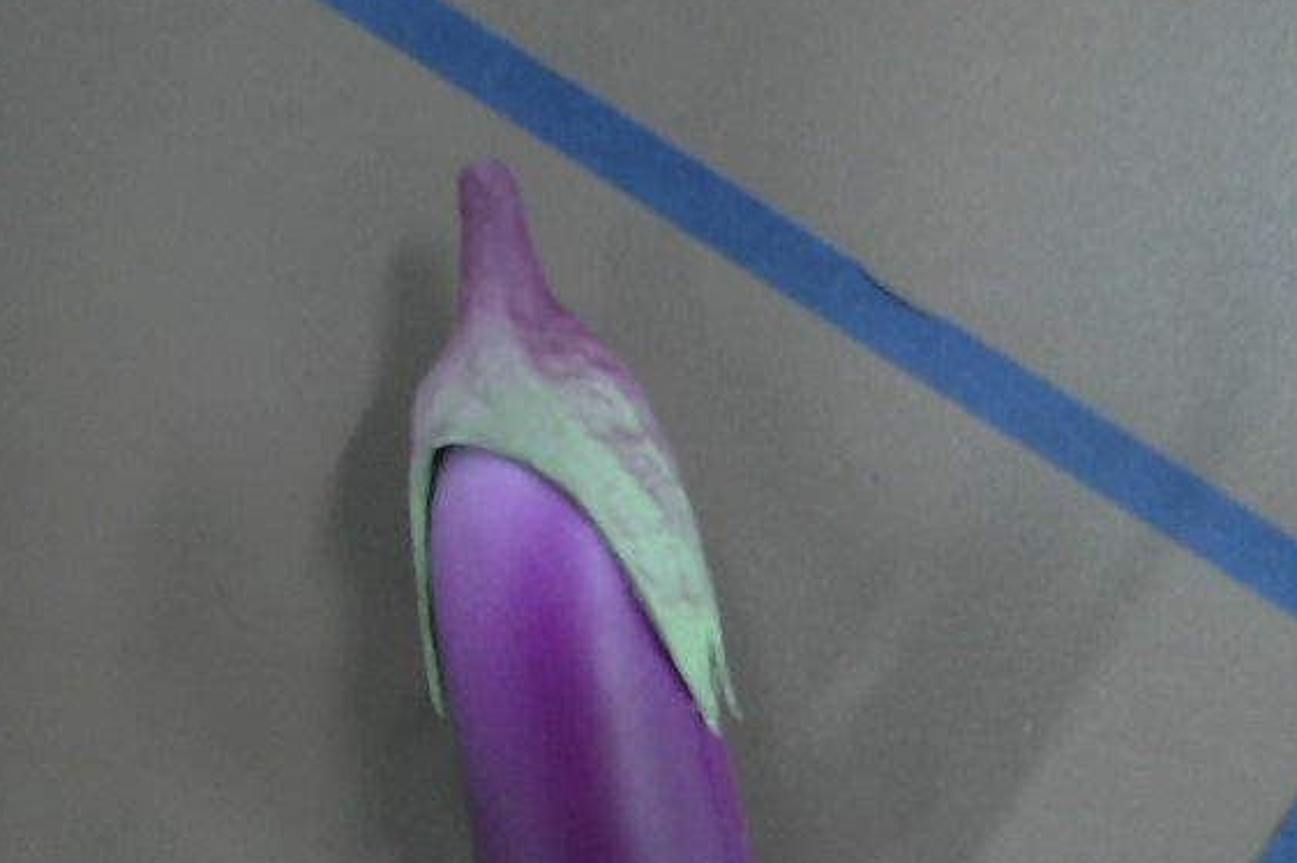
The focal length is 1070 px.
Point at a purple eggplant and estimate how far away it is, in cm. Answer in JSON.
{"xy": [575, 668], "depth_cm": 12.9}
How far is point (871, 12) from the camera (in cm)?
16.1
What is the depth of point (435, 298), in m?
0.166
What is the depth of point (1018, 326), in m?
0.161
